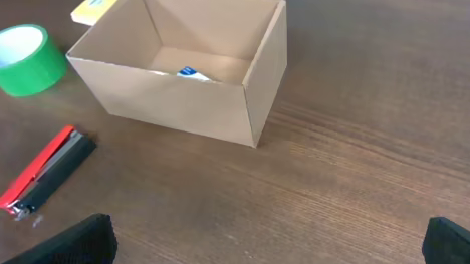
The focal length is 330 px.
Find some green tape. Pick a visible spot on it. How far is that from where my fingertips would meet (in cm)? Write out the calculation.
Where the fingertips would meet: at (269, 230), depth ≈ 9.5 cm
Green tape: at (22, 68), depth ≈ 40.5 cm
Forward = object depth - fingertip depth = 40.5 - 9.5 = 31.0 cm
Right of the fingertips ≈ -31.0 cm
Down from the fingertips ≈ -8.8 cm
Distance = √(forward² + right² + down²) = √(31.0² + (-31.0)² + (-8.8)²) = 44.7 cm
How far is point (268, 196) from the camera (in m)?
0.326
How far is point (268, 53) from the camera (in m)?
0.334
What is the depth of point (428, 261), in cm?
9.3
